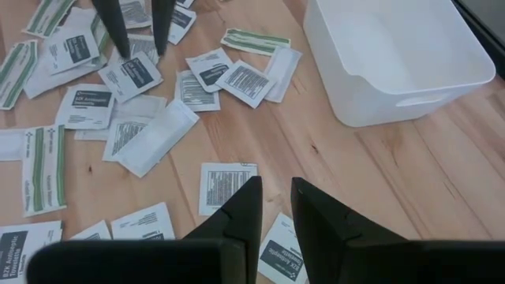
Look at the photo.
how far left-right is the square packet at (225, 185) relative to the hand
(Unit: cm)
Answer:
Left by 4.3 centimetres
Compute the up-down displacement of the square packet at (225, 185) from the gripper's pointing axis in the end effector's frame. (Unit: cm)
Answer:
Down by 7.2 centimetres
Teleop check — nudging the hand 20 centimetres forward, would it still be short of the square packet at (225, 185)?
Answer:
No
